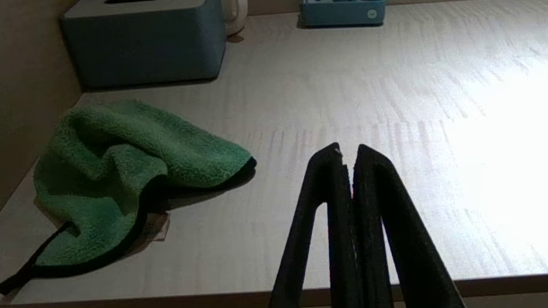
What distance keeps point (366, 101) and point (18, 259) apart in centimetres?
35.2

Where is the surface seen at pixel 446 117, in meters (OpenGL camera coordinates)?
(0.170, 0.036, -0.485)

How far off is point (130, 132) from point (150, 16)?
198 millimetres

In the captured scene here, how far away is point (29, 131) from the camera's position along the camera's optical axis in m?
0.492

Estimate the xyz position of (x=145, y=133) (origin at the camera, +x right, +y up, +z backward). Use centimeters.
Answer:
(-9.9, 1.6, -39.7)

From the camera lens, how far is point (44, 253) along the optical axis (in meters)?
0.379

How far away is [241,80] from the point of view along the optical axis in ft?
1.951

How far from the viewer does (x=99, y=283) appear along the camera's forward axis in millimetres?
355

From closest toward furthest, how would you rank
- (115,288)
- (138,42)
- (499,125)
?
(115,288)
(499,125)
(138,42)

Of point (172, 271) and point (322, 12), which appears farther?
point (322, 12)

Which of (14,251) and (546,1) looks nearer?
(14,251)

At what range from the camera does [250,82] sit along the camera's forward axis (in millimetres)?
585

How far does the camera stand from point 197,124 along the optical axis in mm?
520

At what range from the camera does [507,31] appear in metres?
0.632

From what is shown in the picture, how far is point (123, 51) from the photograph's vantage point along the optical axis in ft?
1.870

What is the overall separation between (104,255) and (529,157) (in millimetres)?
357

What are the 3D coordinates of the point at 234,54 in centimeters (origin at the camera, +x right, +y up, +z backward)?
(-5.0, 12.7, -65.6)

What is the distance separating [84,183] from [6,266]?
8.4cm

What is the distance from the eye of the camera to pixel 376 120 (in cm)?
49.2

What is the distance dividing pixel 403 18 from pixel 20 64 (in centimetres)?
48.7

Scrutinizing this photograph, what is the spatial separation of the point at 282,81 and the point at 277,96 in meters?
0.034

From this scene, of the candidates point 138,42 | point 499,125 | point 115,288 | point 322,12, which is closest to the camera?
point 115,288

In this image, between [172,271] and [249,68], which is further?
[249,68]
